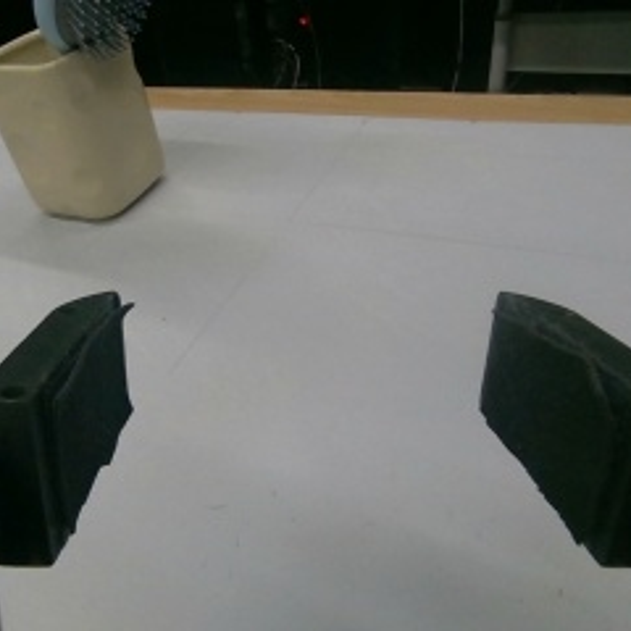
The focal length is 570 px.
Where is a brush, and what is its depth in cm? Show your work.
Location: (90, 27)
Edges: (40, 28), (138, 28)
Size in the image = 138 - 40 = 98 px
Actual size ~ 5.6 cm
Depth = focal length * actual size / size in the image = 570 * 5.6 / 98 = 32.6 cm
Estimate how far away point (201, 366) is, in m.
0.272
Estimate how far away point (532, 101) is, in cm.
46.2
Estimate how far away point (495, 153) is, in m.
0.371
